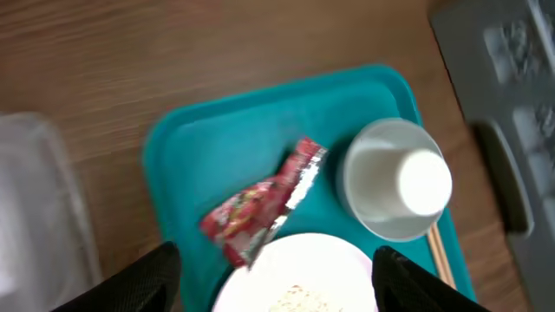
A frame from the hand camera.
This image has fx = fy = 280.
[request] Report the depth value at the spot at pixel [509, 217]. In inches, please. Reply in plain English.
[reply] Measured from the camera, the spot at pixel [509, 217] is 14.2 inches away.
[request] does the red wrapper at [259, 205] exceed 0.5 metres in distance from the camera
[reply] No
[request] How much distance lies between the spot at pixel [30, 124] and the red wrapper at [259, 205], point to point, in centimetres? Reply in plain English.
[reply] distance from the spot at pixel [30, 124] to the red wrapper at [259, 205] is roughly 21.4 centimetres
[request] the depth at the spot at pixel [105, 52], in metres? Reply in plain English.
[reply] In this image, the depth of the spot at pixel [105, 52] is roughly 0.268 metres.
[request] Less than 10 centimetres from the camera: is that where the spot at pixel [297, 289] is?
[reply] No
